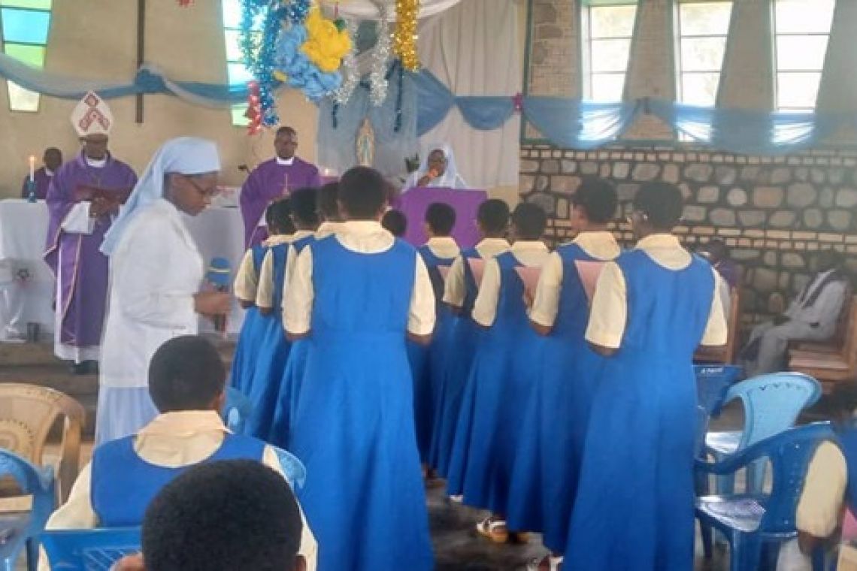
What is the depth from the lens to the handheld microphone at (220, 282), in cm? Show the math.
Opposite edges: (216, 257), (224, 331)
True size across the view ~ 30.0 cm
Apparent size = sqrt((224 - 216)**2 + (331 - 257)**2) = 74 px
Focal length ~ 960 px
Depth = focal length * true size / apparent size = 960 * 30.0 / 74 = 389.2 cm
